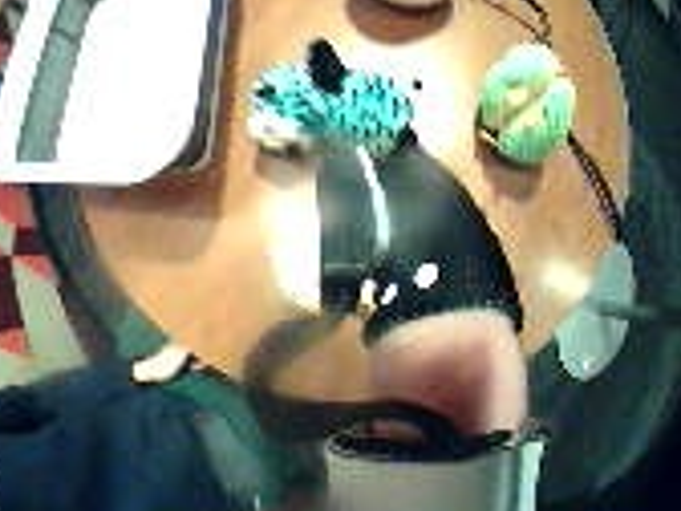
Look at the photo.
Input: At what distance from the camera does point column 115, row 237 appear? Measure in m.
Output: 0.312
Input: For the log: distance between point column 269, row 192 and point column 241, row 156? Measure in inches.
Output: 2.0
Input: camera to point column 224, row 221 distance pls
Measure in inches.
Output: 12.0
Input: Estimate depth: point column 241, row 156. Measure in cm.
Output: 30.4
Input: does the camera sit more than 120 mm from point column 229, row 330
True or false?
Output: true
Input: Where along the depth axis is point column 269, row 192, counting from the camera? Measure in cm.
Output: 30.3
